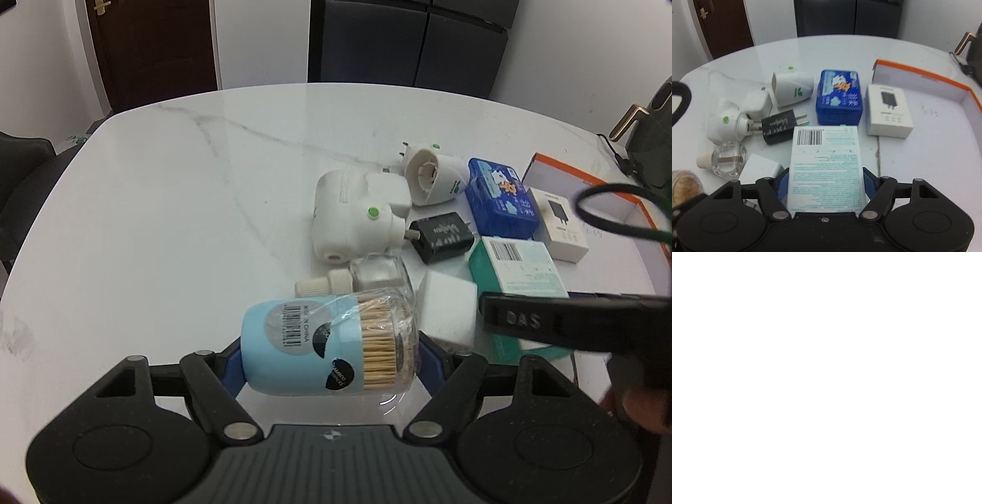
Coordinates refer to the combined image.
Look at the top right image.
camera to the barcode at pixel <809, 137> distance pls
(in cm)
Around 14.6 centimeters.
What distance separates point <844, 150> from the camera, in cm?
I'd say 13.7 centimeters.
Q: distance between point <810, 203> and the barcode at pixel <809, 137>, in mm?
Estimated: 62 millimeters.
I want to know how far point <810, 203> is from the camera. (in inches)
About 4.1 inches.
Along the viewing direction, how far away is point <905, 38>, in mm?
1069 millimeters from the camera.
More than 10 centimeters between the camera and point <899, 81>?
yes
